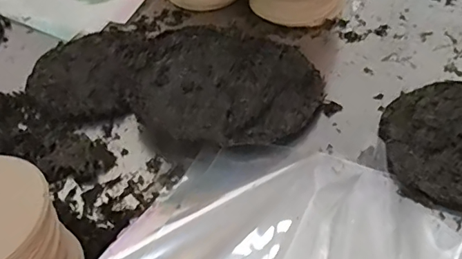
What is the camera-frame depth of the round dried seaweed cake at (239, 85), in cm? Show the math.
Edge pixels: (135, 78), (322, 105)
Real size across the view ~ 26.2 cm
Size in the image = sqrt((322 - 135)**2 + (105 - 78)**2) = 189 px
Focal length ~ 480 px
Depth = focal length * real size / size in the image = 480 * 26.2 / 189 = 66.5 cm
